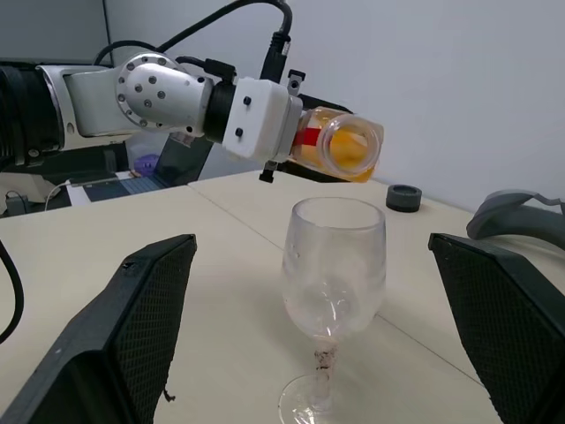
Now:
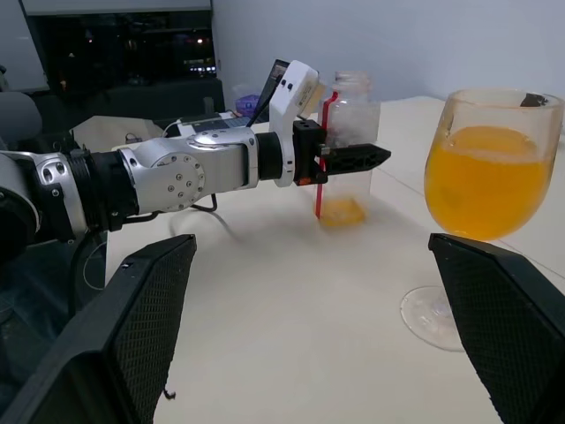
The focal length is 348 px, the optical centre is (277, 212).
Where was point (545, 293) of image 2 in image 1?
on the gripper
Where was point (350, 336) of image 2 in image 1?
out of view
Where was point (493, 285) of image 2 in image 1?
on the gripper
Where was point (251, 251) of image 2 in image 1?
hidden
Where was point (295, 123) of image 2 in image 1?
moved
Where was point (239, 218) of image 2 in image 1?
hidden
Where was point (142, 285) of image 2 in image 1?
on the gripper
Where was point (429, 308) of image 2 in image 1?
[307, 402]
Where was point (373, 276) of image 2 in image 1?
[254, 369]
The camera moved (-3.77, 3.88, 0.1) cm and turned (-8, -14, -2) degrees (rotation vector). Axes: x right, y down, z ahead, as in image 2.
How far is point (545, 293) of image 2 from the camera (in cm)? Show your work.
Same point in image 1: it moves with the camera, so can't triangulate
Depth ~ 6.5 cm
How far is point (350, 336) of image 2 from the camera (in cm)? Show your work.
Same point in image 1: out of view, so can't triangulate
Depth ~ 27.4 cm
